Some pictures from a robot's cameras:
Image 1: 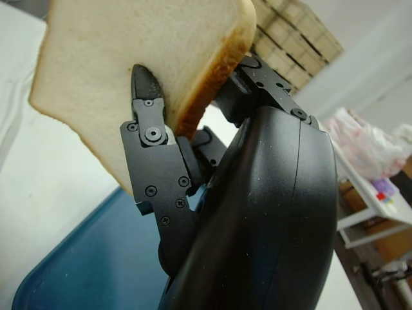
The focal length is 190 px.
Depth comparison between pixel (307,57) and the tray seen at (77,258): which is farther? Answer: pixel (307,57)
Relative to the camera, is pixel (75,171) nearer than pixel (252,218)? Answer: no
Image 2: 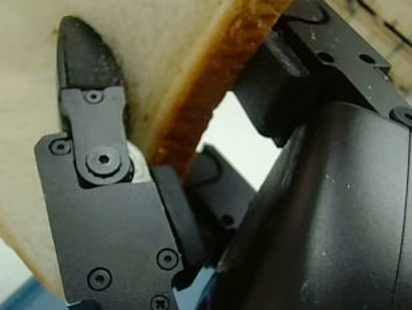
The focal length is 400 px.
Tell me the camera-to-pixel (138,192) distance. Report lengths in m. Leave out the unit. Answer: 0.08
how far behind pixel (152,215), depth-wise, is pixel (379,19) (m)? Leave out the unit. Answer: 3.13
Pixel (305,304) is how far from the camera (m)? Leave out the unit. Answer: 0.06
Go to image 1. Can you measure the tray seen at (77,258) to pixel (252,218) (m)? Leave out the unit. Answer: 0.20
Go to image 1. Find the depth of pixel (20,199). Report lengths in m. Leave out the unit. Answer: 0.19
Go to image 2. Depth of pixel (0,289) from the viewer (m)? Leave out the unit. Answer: 0.21
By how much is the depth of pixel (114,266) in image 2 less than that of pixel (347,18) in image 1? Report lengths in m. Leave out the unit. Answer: 2.61
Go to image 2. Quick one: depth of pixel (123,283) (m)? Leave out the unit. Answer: 0.07
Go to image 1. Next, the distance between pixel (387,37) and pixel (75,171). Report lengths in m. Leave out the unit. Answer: 4.21
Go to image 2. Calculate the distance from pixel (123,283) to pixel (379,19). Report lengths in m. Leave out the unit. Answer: 3.57
